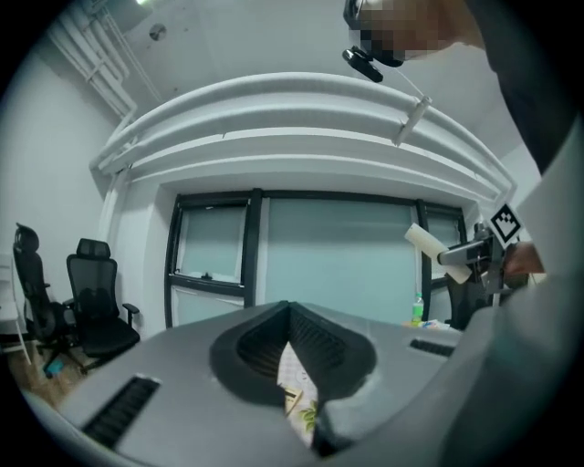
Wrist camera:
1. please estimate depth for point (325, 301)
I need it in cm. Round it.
around 109 centimeters
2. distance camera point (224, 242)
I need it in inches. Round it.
around 48 inches
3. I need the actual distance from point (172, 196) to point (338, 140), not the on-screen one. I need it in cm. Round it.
around 165 centimeters
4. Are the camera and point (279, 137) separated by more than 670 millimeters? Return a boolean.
true
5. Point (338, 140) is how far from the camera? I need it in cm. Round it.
around 86 centimeters
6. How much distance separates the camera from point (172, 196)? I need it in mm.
around 1155 millimeters
